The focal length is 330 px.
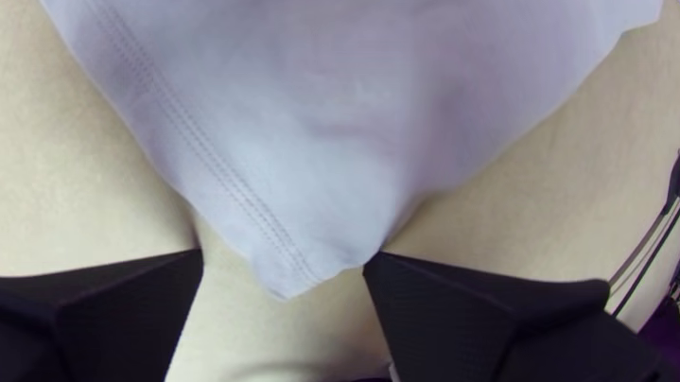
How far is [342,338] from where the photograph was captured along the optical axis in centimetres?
14.0

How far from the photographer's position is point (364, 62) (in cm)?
9.1

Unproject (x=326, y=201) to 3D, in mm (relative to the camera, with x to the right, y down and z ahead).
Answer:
(-4, 4, 106)

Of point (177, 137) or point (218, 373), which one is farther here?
point (218, 373)

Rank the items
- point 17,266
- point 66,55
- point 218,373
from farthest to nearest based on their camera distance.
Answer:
1. point 218,373
2. point 17,266
3. point 66,55

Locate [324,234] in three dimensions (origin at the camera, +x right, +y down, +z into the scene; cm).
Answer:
(-0.5, 1.5, 11.1)

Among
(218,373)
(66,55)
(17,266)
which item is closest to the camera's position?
(66,55)

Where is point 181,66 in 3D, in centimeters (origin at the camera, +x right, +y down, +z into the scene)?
(-4.4, -3.5, 8.0)

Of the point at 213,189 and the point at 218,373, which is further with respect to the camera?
the point at 218,373

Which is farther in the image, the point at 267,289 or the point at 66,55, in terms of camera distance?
the point at 267,289

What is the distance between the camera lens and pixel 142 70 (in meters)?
0.077

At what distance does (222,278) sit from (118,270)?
5.4cm

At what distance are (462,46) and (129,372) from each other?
132mm

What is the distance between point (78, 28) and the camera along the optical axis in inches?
2.59

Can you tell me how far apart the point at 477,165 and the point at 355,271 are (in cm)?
6.1

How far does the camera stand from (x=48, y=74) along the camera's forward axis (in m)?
0.068

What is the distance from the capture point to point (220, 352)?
0.131m

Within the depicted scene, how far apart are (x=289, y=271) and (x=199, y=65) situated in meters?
0.076

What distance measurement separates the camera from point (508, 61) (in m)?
0.101

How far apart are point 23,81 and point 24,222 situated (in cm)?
5.9

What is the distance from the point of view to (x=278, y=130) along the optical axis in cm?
9.4

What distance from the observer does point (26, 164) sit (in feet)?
0.252

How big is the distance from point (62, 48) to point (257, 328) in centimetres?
13.0
